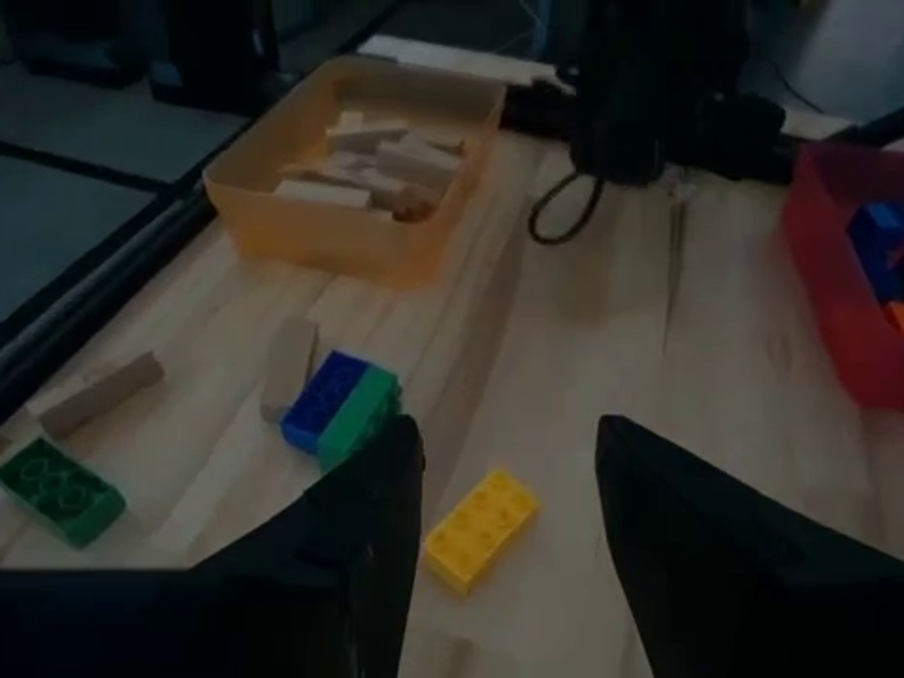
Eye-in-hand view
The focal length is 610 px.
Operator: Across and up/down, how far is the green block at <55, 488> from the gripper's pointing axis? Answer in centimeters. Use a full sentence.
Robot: The in-plane displacement from the gripper axis to the green block at <55, 488> amounts to 23.2 cm left and 13.2 cm down.
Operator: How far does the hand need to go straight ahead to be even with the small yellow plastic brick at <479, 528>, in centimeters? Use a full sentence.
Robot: In the pointing direction, the distance still to close between the jaws and the small yellow plastic brick at <479, 528> is 17.3 cm.
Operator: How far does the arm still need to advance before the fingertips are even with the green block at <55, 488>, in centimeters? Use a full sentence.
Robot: Ignoring sideways offset, the green block at <55, 488> is ahead of the fingertips along the gripper's pointing direction by 18.6 cm.
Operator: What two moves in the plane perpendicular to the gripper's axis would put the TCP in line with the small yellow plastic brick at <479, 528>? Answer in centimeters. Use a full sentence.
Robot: The in-plane displacement from the gripper axis to the small yellow plastic brick at <479, 528> amounts to 0.1 cm left and 14.6 cm down.
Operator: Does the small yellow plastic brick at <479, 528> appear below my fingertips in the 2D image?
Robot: Yes.
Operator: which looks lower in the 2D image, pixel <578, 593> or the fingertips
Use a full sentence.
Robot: In the 2D image, pixel <578, 593> appears lower than the fingertips.
